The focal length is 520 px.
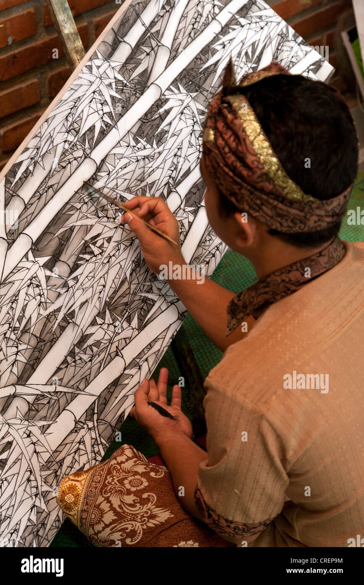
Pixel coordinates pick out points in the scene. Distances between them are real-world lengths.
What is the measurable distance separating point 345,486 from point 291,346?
0.86 feet

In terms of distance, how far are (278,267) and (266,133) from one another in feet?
0.72

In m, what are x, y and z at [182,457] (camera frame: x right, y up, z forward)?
(0.00, -0.36, 1.14)

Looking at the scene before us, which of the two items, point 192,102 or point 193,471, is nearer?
point 193,471

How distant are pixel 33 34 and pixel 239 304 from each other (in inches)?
44.4

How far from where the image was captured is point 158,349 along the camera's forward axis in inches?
48.2

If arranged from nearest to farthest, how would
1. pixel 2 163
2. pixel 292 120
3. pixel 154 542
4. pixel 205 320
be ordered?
1. pixel 292 120
2. pixel 154 542
3. pixel 205 320
4. pixel 2 163

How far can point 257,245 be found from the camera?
2.76 feet

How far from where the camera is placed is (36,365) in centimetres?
112

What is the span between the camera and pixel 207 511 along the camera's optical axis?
92 centimetres

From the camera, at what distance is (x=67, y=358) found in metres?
1.15

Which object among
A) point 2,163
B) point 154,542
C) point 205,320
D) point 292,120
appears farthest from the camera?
point 2,163

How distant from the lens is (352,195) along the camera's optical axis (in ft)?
8.18

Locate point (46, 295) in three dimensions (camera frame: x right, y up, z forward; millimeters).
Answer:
(-298, -6, 1139)

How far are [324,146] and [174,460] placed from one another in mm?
743

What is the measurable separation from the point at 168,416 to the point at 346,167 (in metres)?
0.76

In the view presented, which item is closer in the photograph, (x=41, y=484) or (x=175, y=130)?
(x=41, y=484)

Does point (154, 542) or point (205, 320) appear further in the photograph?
point (205, 320)

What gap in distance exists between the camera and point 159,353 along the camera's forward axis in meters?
1.22

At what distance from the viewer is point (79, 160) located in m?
1.19

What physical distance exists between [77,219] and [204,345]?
953 mm

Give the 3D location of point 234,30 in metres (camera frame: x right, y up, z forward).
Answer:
(0.14, 0.69, 1.38)

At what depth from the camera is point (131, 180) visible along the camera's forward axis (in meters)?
1.24
